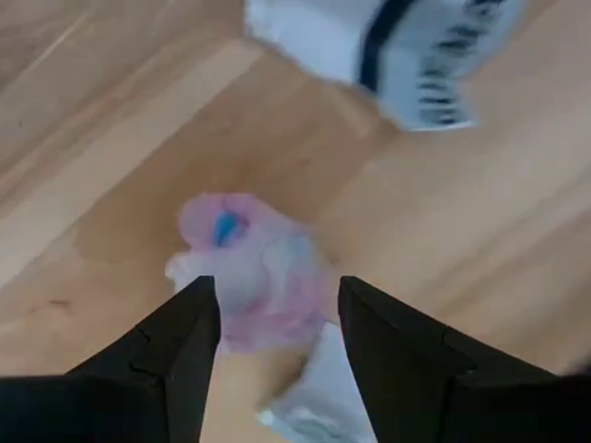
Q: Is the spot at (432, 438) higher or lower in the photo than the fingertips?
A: lower
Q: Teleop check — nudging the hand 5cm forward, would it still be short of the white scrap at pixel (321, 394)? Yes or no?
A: no
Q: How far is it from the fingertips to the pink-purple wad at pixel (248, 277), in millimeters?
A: 15mm
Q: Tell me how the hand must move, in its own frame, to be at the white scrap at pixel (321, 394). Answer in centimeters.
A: right 2.1cm, then down 6.4cm, then forward 3.2cm
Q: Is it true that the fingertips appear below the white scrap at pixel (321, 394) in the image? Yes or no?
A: no
